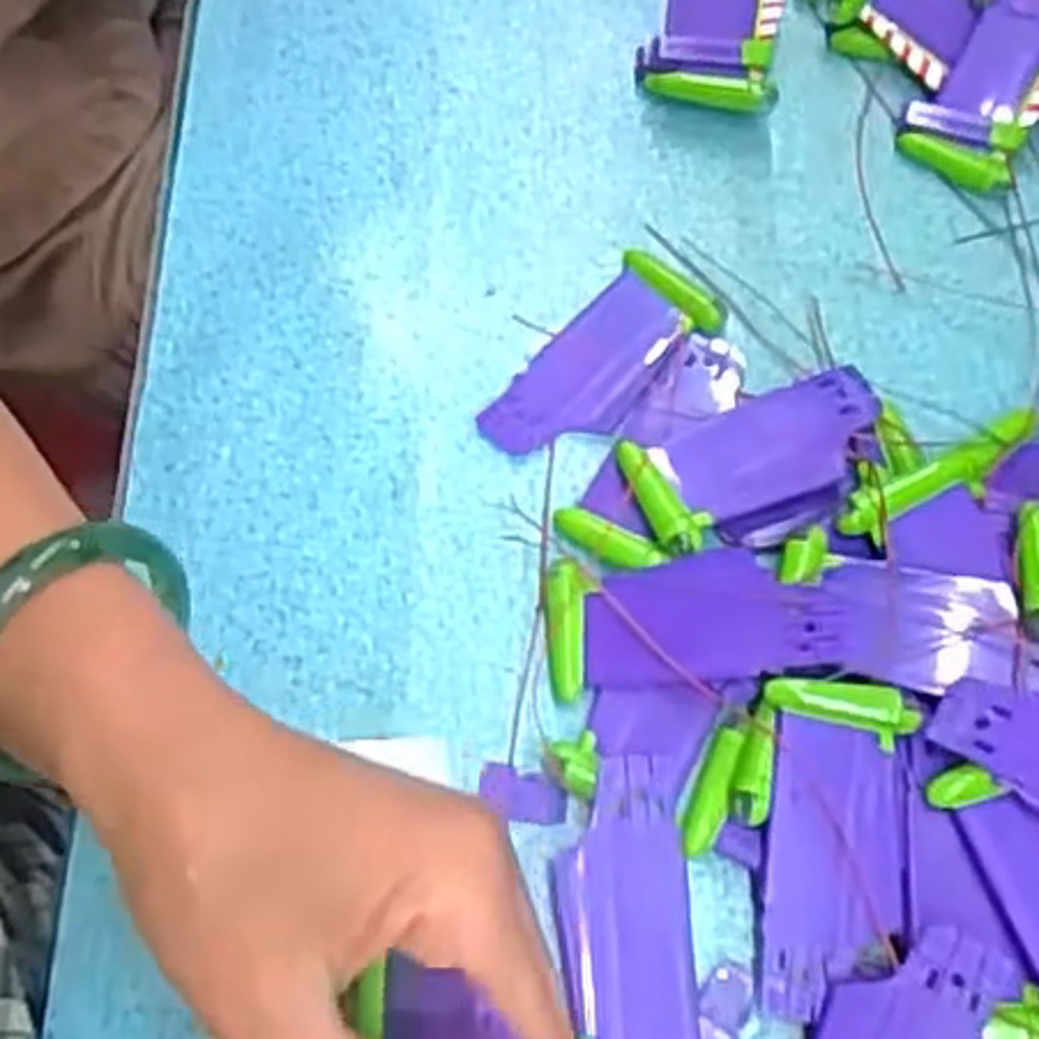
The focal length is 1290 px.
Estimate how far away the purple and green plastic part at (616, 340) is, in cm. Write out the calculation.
Edges: (683, 273), (516, 456)
Real size ≈ 8.5 cm
Size in the image = √((683 − 516)² + (456 − 273)²) = 248 px
Depth = focal length × real size / size in the image = 1290 × 8.5 / 248 = 44.2 cm
